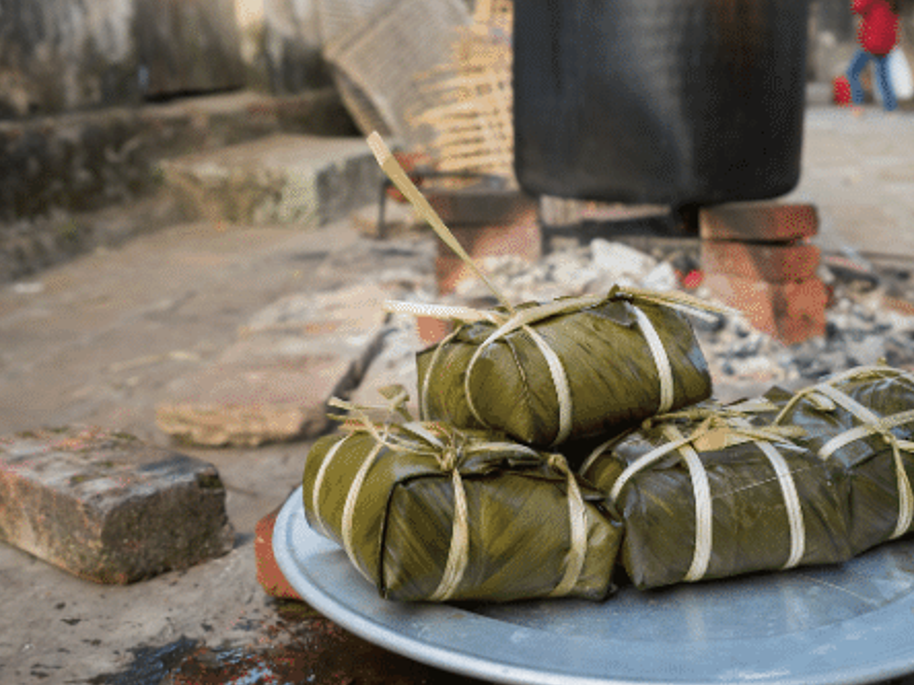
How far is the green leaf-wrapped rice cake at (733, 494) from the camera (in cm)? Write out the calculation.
Edge pixels: (605, 508), (834, 475)
Physical size ≈ 33.3 cm
Size in the image = √((834 − 605)² + (508 − 475)²) = 231 px
Focal length ≈ 1030 px
Depth = focal length × physical size ÷ size in the image = 1030 × 33.3 ÷ 231 = 148.5 cm
